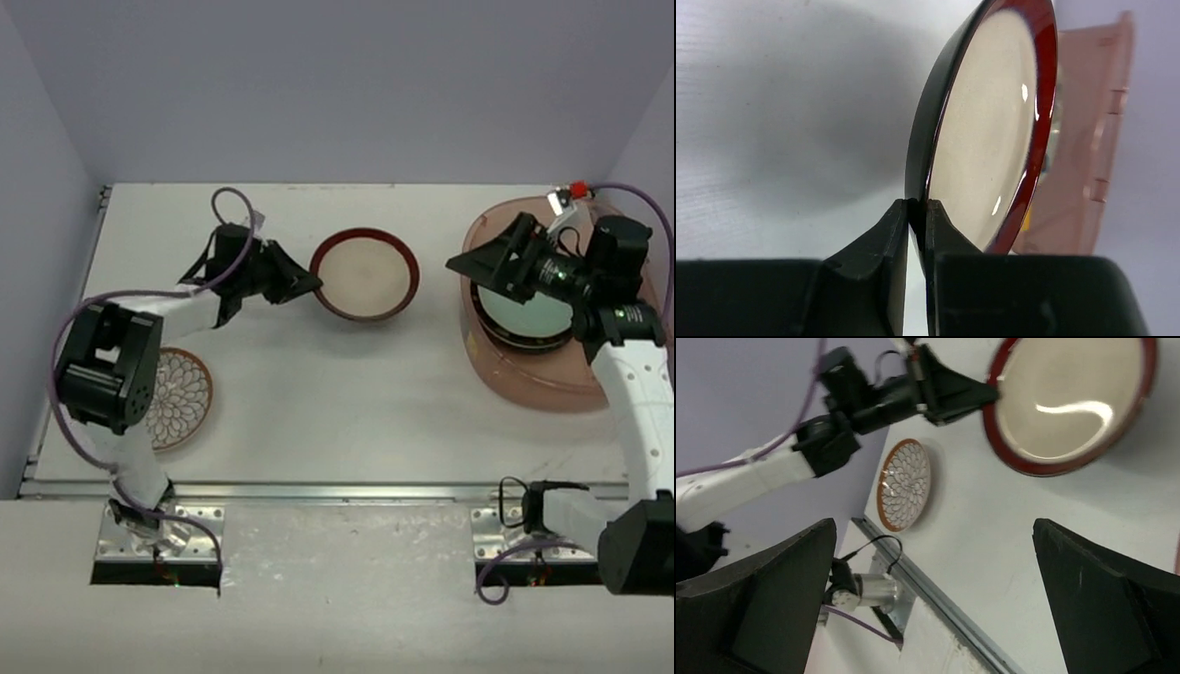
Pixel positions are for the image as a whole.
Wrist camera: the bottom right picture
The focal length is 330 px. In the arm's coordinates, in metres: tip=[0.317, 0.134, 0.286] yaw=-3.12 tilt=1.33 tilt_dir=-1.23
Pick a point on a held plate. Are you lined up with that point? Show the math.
Held plate: at (1068, 379)
Spot straight below the gripper: (1172, 556)
Error right in the picture ≈ -0.028 m
Error up in the picture ≈ 0.180 m
Picture right, in the arm's axes = (cos(yaw), sin(yaw)) = (cos(-3.12), sin(-3.12)) = (-1.000, -0.022)
Picture up, in the arm's axes = (-sin(yaw), cos(yaw)) = (0.022, -1.000)
Move = error right × picture right + error up × picture up = -0.028 × (-1.000, -0.022) + 0.180 × (0.022, -1.000) = (0.032, -0.179) m
Target = tip + move = (0.317, 0.134) + (0.032, -0.179) = (0.349, -0.045) m
Length of the move = √(0.032² + (-0.179)²) = 0.182 m
Lined up (within 0.02 m)? 0.182 ≥ 0.02, so no
